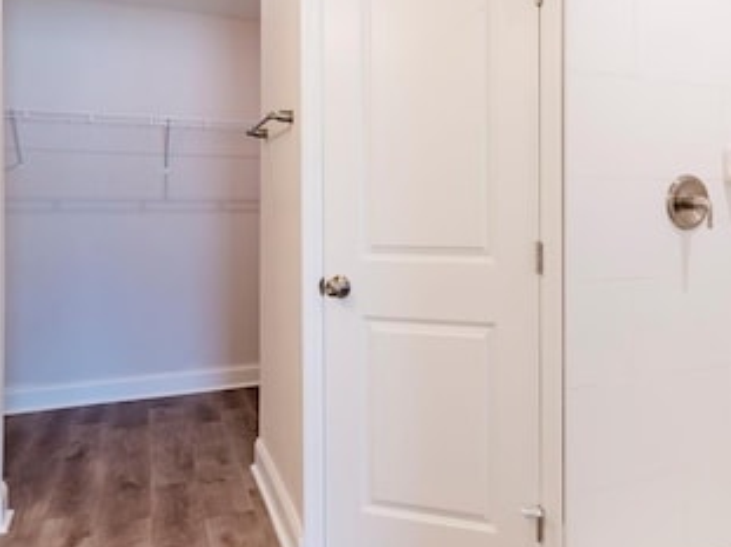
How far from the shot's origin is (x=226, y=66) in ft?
14.1

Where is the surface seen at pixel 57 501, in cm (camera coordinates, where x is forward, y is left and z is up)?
(292, 116, -87)

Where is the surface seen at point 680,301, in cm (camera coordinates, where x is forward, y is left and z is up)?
(178, -92, -8)

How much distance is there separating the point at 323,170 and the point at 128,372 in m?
2.78

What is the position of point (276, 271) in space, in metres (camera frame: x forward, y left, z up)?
(2.63, 0.32, 0.02)

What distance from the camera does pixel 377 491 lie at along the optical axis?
6.80 feet

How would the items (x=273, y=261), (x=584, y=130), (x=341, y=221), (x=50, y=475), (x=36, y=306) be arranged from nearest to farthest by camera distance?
(x=584, y=130), (x=341, y=221), (x=273, y=261), (x=50, y=475), (x=36, y=306)

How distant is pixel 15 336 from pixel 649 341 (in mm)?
3616

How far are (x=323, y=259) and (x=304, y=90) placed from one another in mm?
520

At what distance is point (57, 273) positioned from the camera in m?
4.20

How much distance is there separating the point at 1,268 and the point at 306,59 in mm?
1398

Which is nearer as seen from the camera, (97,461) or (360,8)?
(360,8)

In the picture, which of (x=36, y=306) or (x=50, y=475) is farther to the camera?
(x=36, y=306)

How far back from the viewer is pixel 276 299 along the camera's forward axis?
104 inches

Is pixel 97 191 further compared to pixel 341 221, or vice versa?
pixel 97 191

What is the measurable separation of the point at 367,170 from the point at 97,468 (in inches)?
81.7

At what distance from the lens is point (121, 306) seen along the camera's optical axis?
4.30 m

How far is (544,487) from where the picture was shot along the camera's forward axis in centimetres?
179

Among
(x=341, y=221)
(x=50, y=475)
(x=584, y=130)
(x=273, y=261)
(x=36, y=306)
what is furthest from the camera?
(x=36, y=306)

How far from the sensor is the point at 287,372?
242cm

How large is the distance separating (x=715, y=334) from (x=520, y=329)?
2.02 feet

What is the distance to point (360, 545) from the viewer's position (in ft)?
6.92

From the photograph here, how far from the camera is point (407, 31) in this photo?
6.07ft
